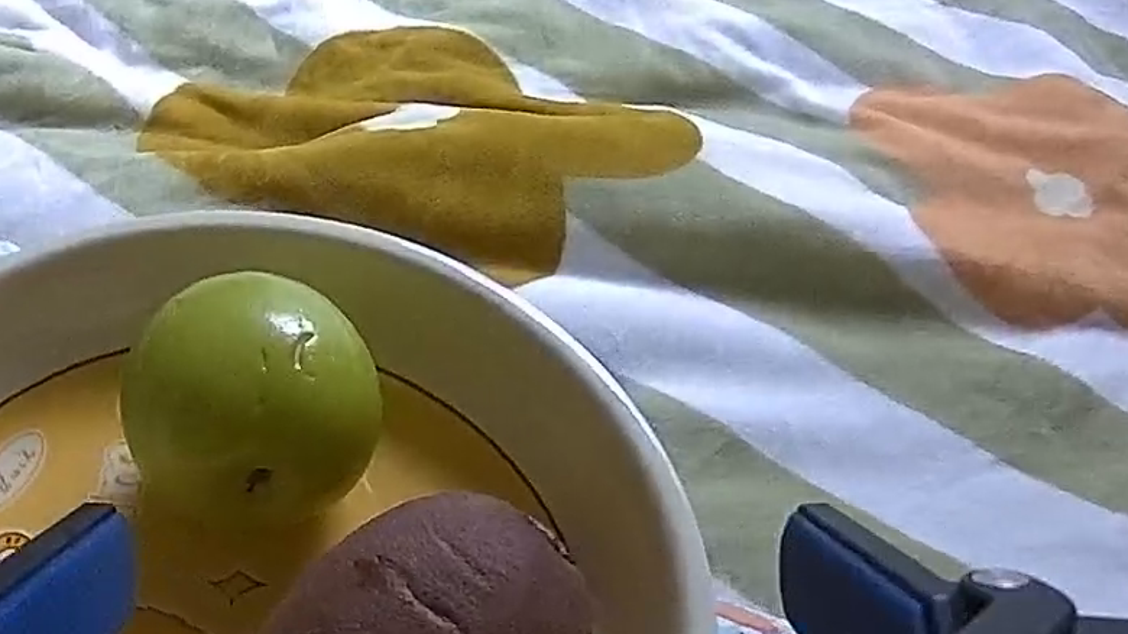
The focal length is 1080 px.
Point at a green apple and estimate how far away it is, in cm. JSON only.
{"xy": [252, 419], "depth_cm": 20.7}
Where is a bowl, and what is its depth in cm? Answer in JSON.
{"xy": [655, 475], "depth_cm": 21.5}
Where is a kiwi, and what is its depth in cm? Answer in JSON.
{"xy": [425, 621], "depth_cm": 18.6}
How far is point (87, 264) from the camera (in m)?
0.25
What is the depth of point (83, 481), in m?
0.24
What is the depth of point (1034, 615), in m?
0.08
